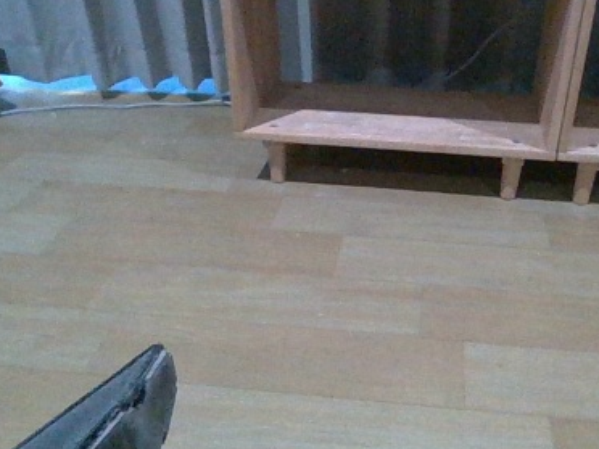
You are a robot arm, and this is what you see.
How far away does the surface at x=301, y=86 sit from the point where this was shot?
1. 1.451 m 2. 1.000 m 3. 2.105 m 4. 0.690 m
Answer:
1
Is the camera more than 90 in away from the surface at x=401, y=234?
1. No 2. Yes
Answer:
1
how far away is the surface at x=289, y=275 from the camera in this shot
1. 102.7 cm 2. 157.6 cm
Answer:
1
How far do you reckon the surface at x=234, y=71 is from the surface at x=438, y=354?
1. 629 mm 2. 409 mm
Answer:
1
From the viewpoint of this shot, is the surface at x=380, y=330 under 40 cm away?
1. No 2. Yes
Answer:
1
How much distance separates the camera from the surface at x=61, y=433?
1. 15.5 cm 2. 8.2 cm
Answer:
2
